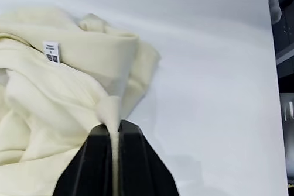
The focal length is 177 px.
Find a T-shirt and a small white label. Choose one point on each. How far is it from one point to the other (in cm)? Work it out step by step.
T-shirt: pixel (48, 109), depth ≈ 11.5 cm
Small white label: pixel (51, 51), depth ≈ 13.4 cm
Offset in the image plane ≈ 4.6 cm
Depth offset = 13.4 − 11.5 = 1.9 cm
Total distance = √(offset in the image plane² + depth offset²) = √(4.6² + 1.9²) = 5.0 cm
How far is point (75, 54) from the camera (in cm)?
13.5
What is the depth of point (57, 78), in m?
0.124
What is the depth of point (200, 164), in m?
0.173
